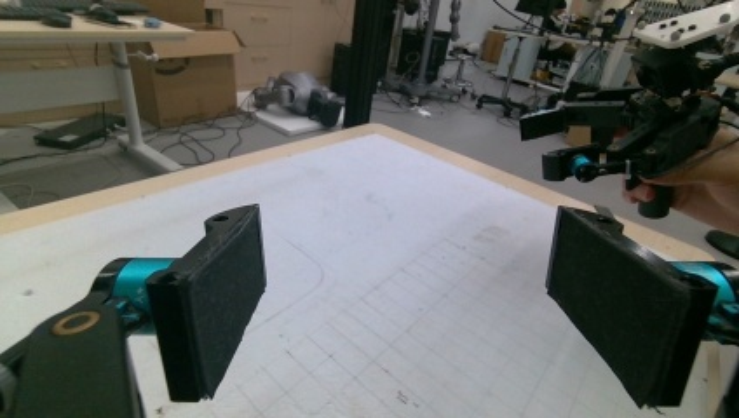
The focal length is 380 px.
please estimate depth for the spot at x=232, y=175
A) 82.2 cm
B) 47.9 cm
B
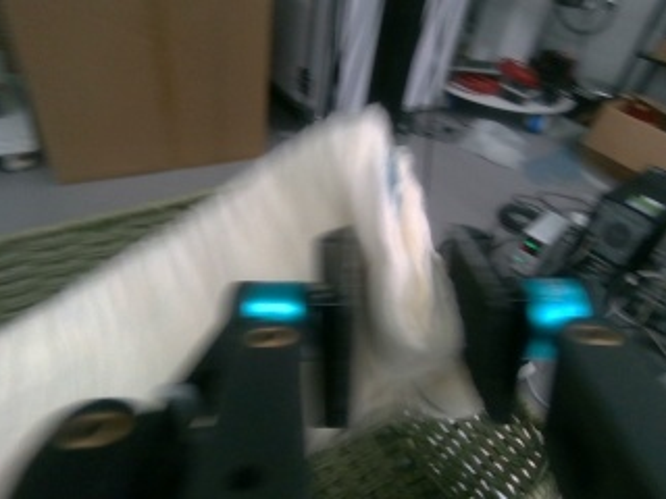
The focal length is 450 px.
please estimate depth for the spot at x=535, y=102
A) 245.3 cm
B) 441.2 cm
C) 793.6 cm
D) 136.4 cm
A
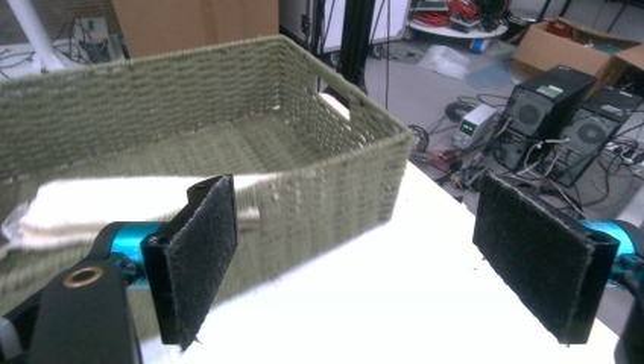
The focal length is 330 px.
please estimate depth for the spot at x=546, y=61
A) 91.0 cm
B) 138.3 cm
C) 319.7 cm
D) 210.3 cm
D
